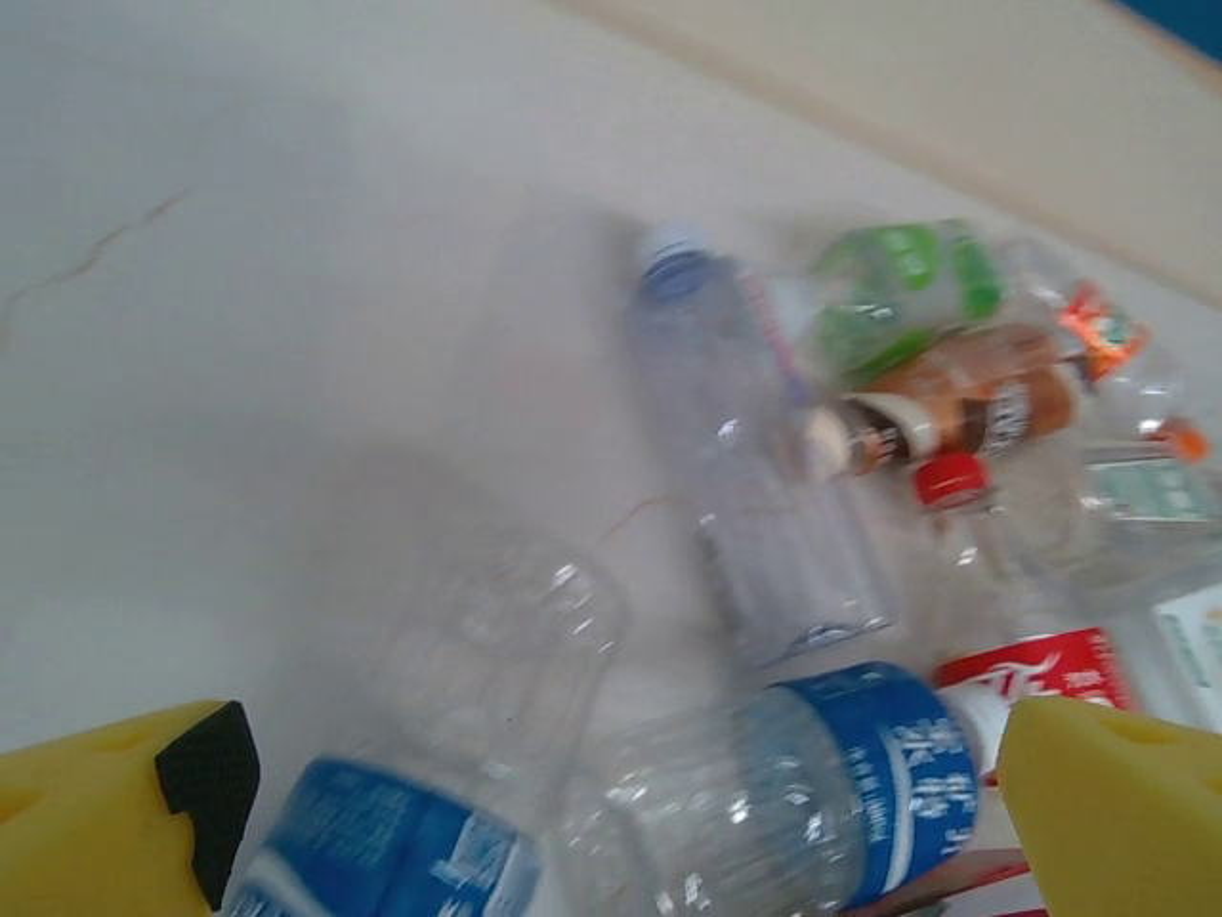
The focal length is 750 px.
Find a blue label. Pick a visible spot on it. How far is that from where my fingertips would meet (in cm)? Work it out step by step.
Where the fingertips would meet: at (624, 737), depth ~ 9.4 cm
Blue label: at (363, 841), depth ~ 15.8 cm
Forward = object depth - fingertip depth = 15.8 - 9.4 = 6.4 cm
Right of the fingertips ~ -5.4 cm
Down from the fingertips ~ 4.6 cm
Straight-line distance = sqrt(forward**2 + right**2 + down**2) = sqrt(6.4**2 + (-5.4)**2 + 4.6**2) = 9.6 cm
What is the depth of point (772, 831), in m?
0.202
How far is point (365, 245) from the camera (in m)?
0.298
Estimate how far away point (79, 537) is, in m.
0.214
